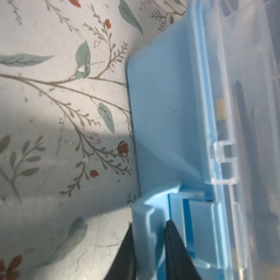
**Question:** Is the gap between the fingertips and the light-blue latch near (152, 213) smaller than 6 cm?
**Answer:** Yes

